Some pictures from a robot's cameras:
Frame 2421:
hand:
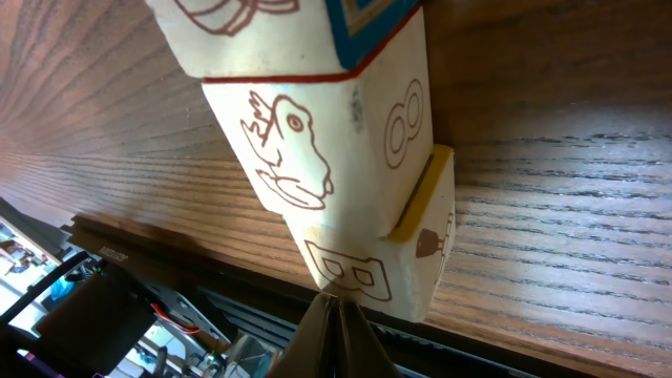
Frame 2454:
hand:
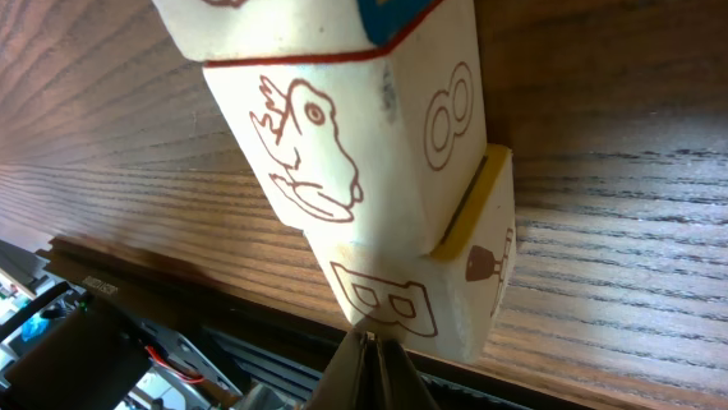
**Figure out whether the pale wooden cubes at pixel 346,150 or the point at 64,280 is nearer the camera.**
The nearer one is the pale wooden cubes at pixel 346,150.

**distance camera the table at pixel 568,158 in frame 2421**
Approximately 6.6 centimetres.

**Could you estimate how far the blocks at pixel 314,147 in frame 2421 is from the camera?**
Roughly 5.3 centimetres from the viewpoint.

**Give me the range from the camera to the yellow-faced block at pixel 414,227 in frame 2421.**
About 6.4 centimetres.

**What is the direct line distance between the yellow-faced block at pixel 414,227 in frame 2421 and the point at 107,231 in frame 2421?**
Roughly 32.6 centimetres.

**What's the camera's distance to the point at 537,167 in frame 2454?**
I'd estimate 7.7 centimetres.

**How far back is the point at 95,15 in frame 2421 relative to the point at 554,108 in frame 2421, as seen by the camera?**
Roughly 4.8 centimetres.

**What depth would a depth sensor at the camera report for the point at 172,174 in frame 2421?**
The point at 172,174 in frame 2421 sits about 16.4 centimetres away.

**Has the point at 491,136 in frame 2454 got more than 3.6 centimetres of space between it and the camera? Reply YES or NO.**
YES.

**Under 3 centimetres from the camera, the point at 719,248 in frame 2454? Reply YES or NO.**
NO.

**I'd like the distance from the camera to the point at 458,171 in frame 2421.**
Approximately 8.1 centimetres.

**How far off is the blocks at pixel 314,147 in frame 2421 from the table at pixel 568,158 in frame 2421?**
Just about 5.1 centimetres.

